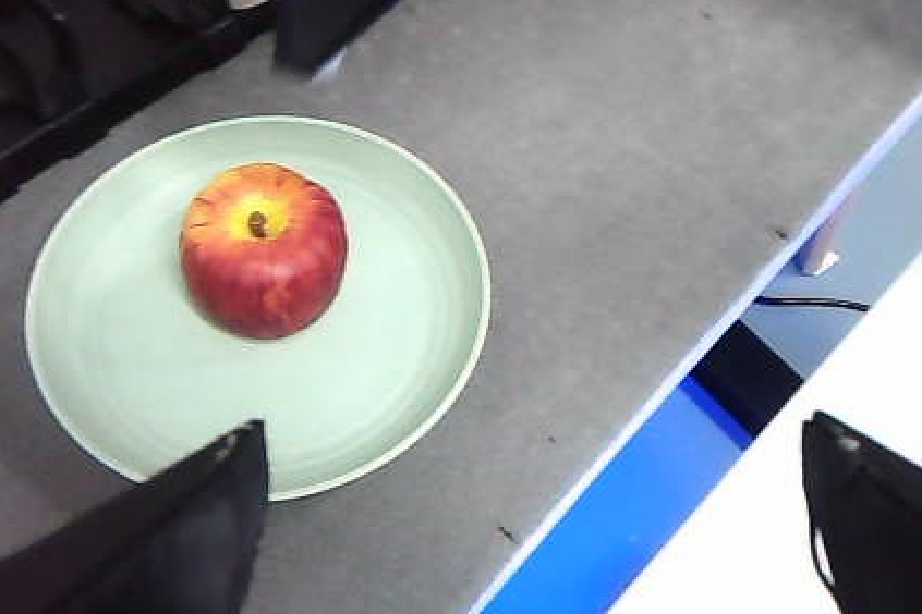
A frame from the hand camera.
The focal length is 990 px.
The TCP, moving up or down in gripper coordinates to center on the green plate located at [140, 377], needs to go 136 mm down.
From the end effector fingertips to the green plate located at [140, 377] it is 356 mm.
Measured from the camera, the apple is 416 mm away.
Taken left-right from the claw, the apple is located 116 mm to the left.
